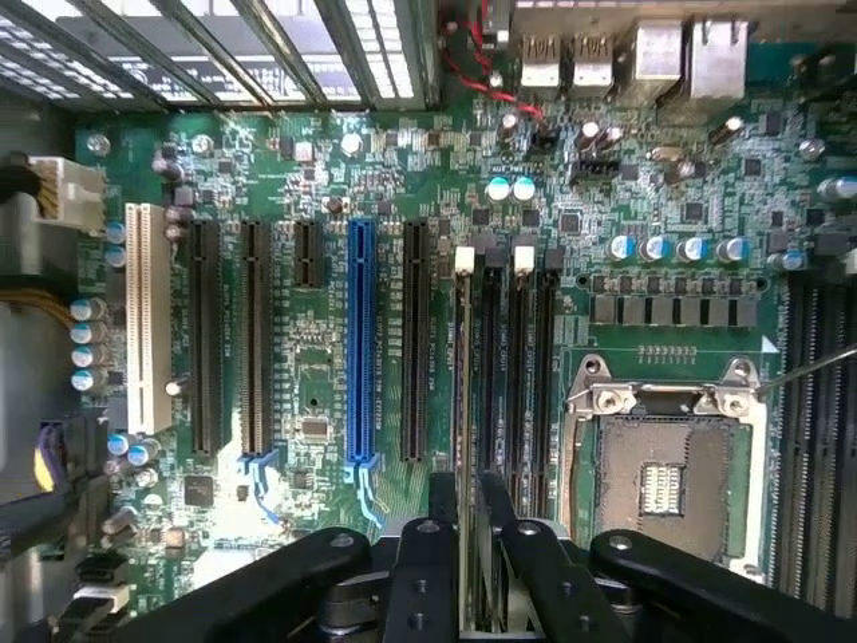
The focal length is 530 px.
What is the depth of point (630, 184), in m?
0.196
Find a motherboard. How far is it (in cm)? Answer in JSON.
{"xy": [362, 304], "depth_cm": 19.7}
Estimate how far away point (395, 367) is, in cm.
20.5
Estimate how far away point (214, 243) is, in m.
0.202
